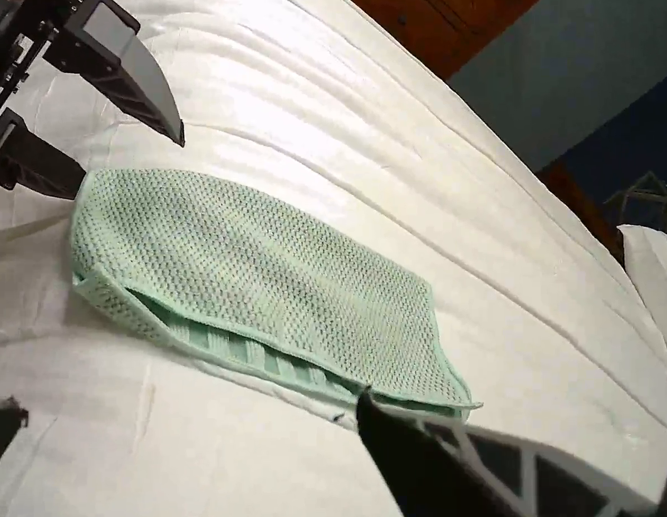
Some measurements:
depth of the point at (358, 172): 51 centimeters
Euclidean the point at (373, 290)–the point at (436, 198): 25 centimeters
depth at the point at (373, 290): 41 centimeters
